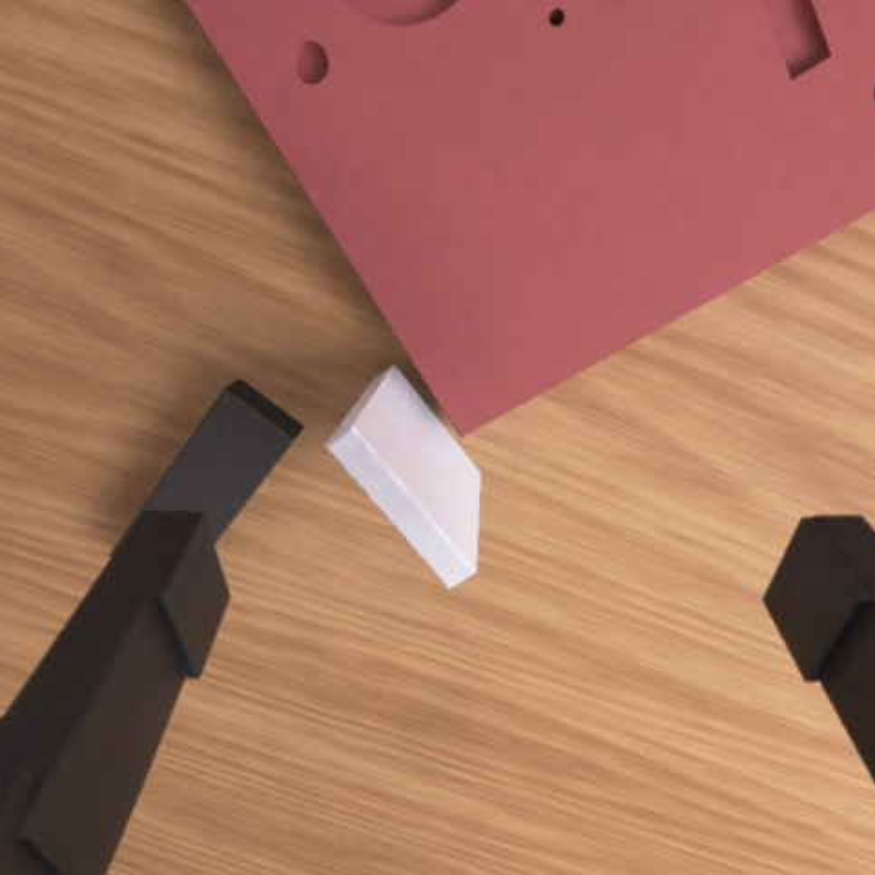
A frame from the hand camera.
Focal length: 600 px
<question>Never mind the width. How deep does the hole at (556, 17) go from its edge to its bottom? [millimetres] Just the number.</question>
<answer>7</answer>
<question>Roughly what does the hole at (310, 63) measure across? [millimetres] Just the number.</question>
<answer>10</answer>
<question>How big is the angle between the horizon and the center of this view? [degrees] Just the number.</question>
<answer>70</answer>
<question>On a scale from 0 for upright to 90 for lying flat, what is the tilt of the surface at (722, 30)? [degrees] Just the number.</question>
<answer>90</answer>
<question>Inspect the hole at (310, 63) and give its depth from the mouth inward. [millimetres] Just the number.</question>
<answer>4</answer>
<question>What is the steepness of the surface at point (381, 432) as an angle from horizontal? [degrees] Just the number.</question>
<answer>90</answer>
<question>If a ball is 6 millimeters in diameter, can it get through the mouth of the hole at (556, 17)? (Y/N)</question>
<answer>N</answer>
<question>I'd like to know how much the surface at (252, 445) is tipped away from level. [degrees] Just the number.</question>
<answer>0</answer>
